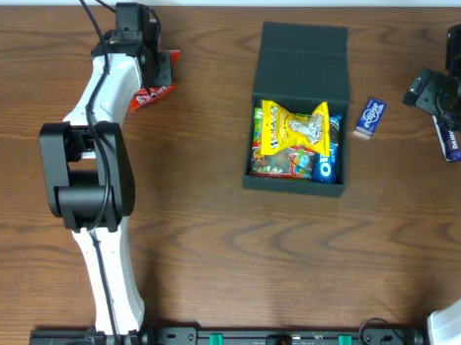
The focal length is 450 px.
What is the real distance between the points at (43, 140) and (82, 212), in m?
0.100
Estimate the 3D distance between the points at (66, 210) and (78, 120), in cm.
11.3
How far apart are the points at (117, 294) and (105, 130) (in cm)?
24.4
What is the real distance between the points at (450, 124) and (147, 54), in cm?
50.7
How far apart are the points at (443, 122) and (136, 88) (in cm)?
49.9
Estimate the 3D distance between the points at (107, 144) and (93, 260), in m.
0.173
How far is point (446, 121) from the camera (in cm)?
73.9
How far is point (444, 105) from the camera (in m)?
0.668
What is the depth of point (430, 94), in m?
0.742
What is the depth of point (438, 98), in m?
0.703
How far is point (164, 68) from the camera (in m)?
0.885
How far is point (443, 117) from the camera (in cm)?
73.4
